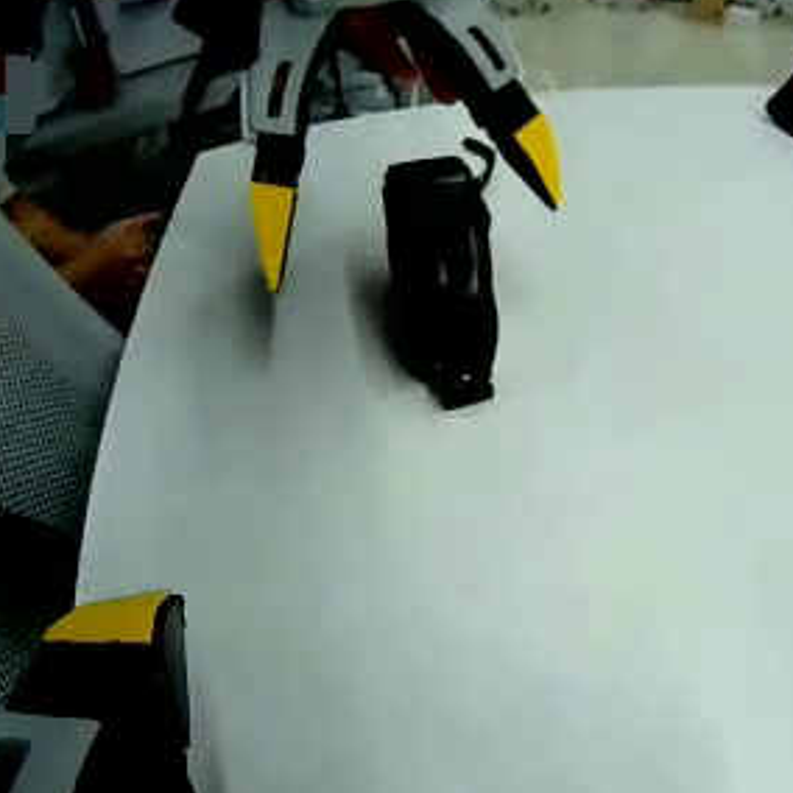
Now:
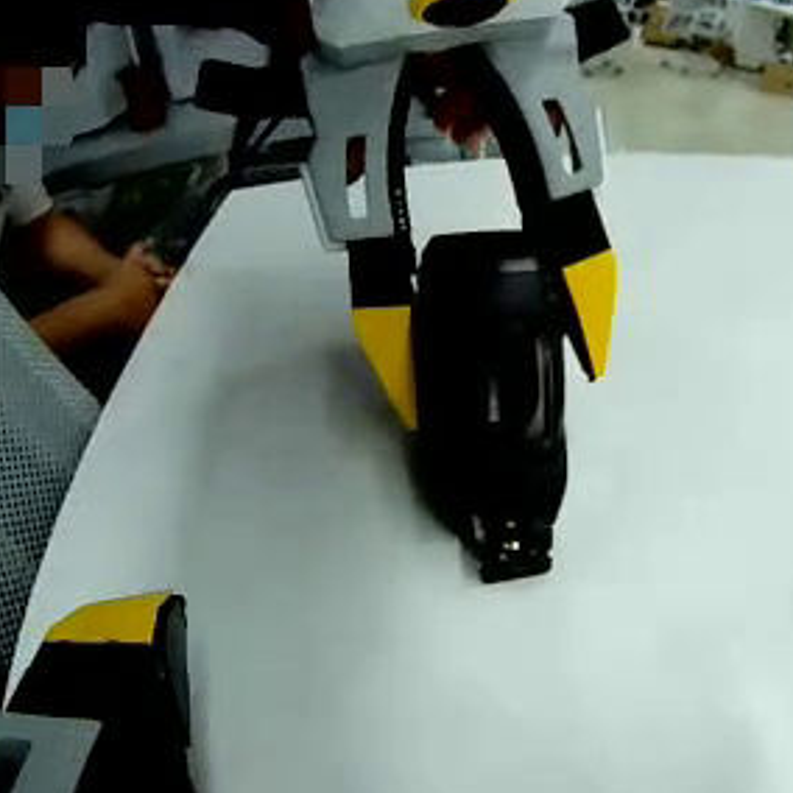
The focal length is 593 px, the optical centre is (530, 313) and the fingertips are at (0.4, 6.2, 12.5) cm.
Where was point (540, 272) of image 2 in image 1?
[471, 180]
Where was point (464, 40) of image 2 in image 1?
out of view
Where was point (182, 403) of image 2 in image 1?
[188, 351]
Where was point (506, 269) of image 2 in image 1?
[444, 182]
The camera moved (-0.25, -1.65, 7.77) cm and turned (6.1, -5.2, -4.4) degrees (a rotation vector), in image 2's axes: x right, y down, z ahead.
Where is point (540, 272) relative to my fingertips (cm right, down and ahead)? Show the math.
In image 1: (471, 180)
Lens distortion: too large to triangulate
Depth ≈ 18.2 cm
Right of the camera = (x - centre x) × depth / focal length = (540 - 530) × 18.2 / 593 = 0.3 cm
Down from the camera = (y - centre y) × depth / focal length = (272 - 313) × 18.2 / 593 = -1.3 cm
Offset = (right, down, depth) - fingertips = (0.3, -1.3, 18.2) - (0.4, 6.2, 12.5) = (-0.1, -7.5, 5.7) cm
If I closed now, would that point be between the fingertips? no
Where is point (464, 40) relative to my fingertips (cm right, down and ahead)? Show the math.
In image 1: out of view, so can't triangulate
Depth ≈ 17.4 cm
Right of the camera ≈ -2.1 cm
Down from the camera ≈ -8.7 cm
Offset = (right, down, depth) - fingertips = (-2.1, -8.7, 17.4) - (0.4, 6.2, 12.5) = (-2.5, -14.9, 4.9) cm
If I closed now, would that point be between the fingertips? no
